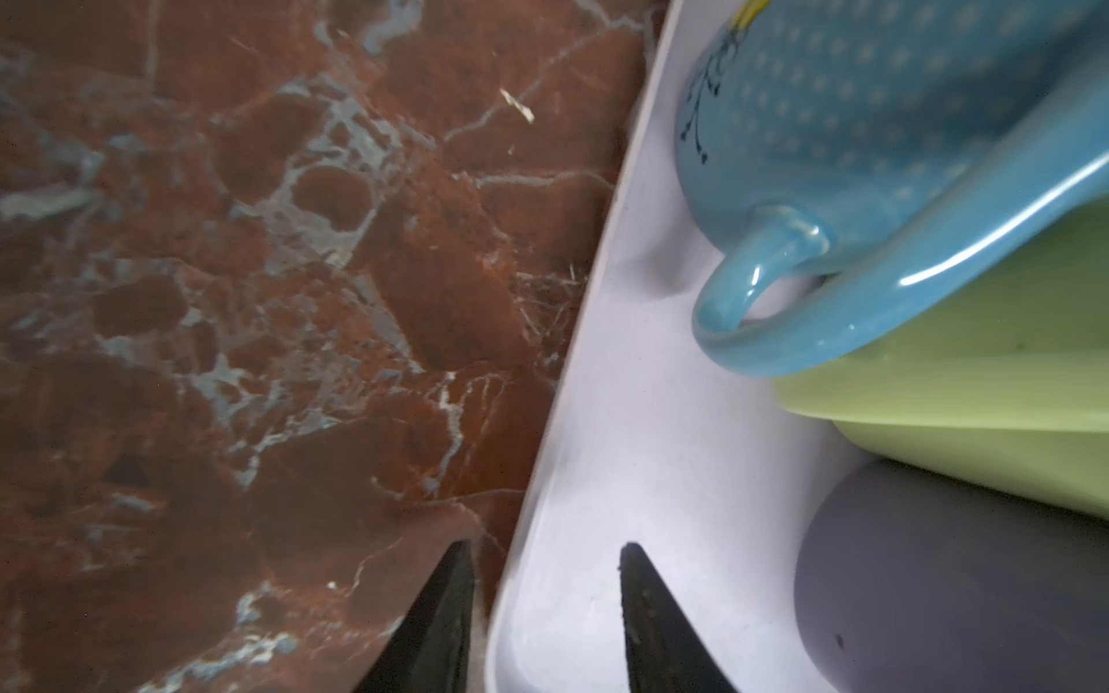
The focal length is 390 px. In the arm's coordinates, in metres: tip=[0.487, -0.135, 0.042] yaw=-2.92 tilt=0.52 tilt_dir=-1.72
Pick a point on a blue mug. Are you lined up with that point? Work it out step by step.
Blue mug: pixel (870, 119)
Going straight down, the gripper lands at: (532, 525)
Offset right in the image ≈ 0.059 m
Offset up in the image ≈ 0.091 m
Image right, in the arm's axes = (cos(yaw), sin(yaw)) = (cos(-2.92), sin(-2.92)) = (-0.976, -0.220)
Image up, in the arm's axes = (-sin(yaw), cos(yaw)) = (0.220, -0.976)
Move = offset right × image right + offset up × image up = 0.059 × (-0.976, -0.220) + 0.091 × (0.220, -0.976) = (-0.038, -0.102) m
New position = tip + move = (0.487, -0.135) + (-0.038, -0.102) = (0.449, -0.237) m
Distance to move = √((-0.038)² + (-0.102)²) = 0.109 m
Lined up (within 0.02 m)? 0.109 ≥ 0.02, so no
